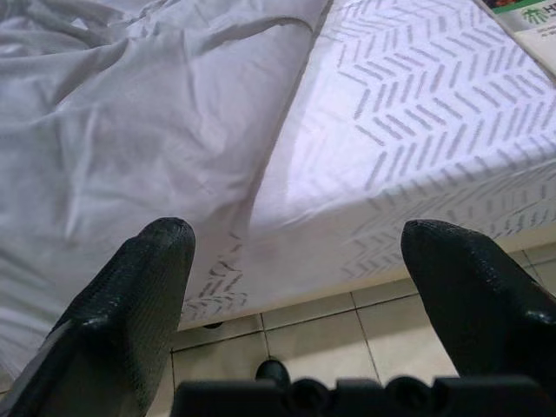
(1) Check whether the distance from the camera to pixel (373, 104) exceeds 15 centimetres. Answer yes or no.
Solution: yes
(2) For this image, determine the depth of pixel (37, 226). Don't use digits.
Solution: twenty-seven centimetres
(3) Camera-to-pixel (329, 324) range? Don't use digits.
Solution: seventy centimetres
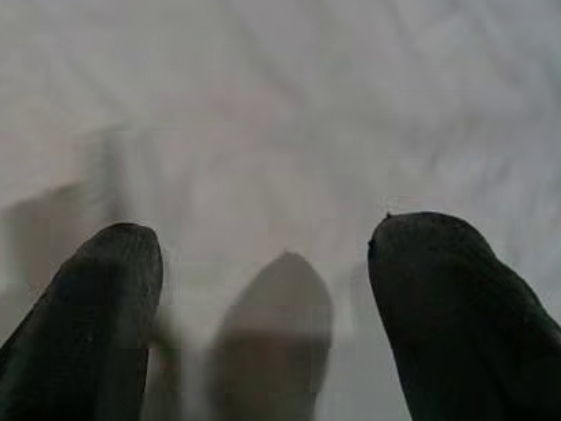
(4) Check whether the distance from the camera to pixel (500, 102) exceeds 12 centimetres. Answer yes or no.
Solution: yes
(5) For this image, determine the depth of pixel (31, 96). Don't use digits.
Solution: thirteen centimetres
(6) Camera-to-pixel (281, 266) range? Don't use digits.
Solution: thirteen centimetres
